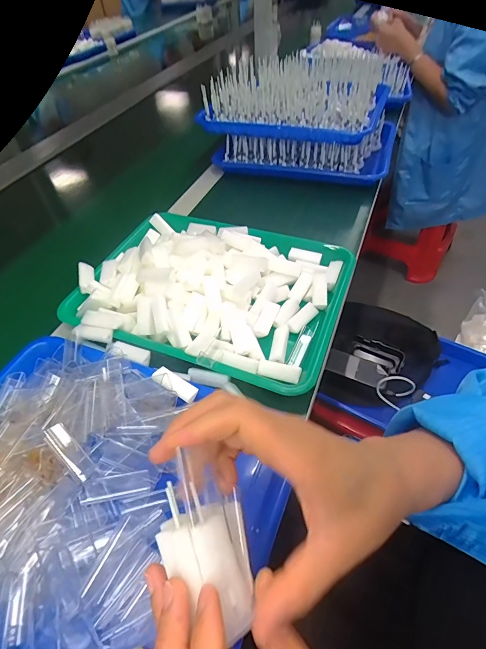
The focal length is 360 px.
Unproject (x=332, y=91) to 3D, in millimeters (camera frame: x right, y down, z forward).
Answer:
(164, -427, 659)

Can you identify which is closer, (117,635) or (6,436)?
(117,635)

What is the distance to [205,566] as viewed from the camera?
6.77 inches

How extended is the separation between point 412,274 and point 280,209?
114.2 cm

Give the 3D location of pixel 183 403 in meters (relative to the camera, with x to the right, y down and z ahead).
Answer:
(-0.058, 0.077, 0.349)

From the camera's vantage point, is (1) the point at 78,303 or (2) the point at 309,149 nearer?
(1) the point at 78,303

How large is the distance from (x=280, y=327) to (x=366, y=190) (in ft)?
1.235

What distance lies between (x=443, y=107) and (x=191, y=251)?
1106 mm

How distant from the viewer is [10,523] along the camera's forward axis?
29.0 centimetres

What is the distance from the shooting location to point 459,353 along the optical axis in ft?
2.318

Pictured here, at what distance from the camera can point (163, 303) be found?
1.372 ft

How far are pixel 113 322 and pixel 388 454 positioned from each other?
1.046ft

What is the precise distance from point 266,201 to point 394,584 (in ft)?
2.145

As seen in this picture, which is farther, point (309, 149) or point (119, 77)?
point (119, 77)

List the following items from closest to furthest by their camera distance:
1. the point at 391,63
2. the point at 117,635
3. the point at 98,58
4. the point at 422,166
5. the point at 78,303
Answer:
the point at 117,635 < the point at 78,303 < the point at 391,63 < the point at 422,166 < the point at 98,58

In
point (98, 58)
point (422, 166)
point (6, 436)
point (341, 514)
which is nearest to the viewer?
point (341, 514)

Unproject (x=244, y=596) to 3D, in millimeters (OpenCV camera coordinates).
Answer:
(1, 135, 179)

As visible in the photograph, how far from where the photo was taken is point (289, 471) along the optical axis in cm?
17.9

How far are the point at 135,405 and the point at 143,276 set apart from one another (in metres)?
0.160

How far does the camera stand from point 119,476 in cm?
31.2

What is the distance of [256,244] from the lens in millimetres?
493

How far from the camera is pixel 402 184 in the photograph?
4.243 ft

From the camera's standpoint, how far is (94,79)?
1702mm
